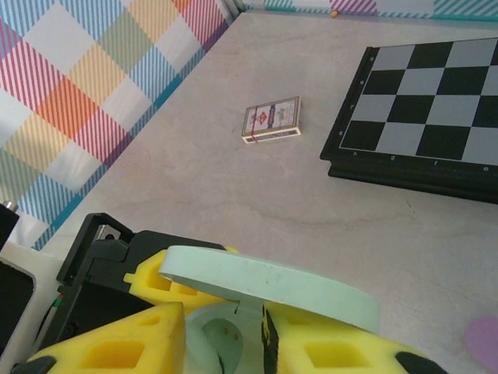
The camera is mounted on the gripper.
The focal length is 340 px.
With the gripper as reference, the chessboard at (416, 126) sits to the right.
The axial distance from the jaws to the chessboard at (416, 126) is 28.7 centimetres.
